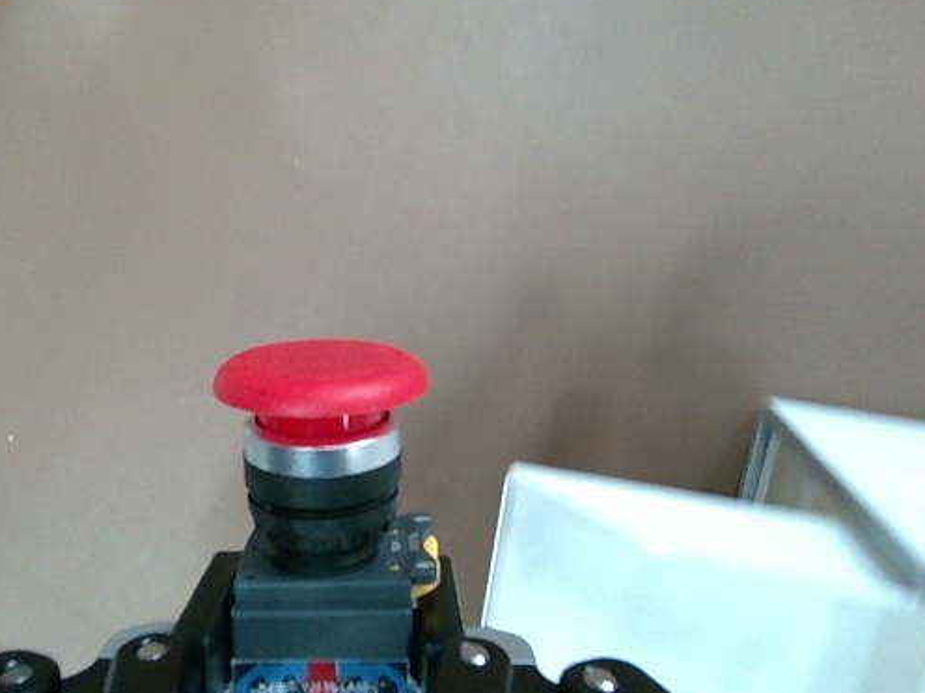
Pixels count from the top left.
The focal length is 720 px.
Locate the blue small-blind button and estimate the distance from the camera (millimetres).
Not in this picture
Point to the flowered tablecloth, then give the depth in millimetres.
Not found
